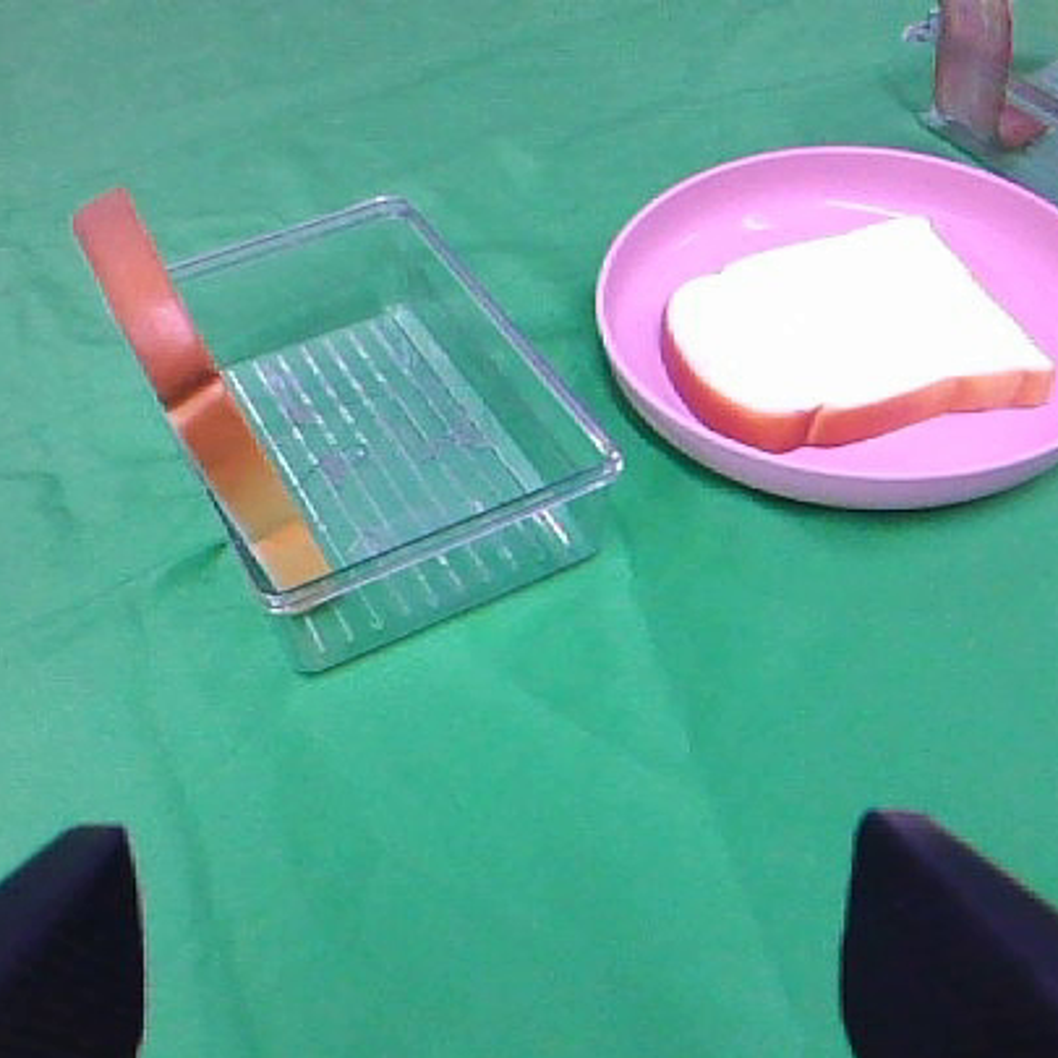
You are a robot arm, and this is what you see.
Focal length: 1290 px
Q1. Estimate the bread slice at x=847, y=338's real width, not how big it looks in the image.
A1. About 5.2in across.

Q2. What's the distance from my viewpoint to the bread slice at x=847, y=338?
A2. Maybe 19.9in.

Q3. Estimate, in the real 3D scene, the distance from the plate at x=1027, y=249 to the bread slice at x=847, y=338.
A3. That's roughly 4.2in.

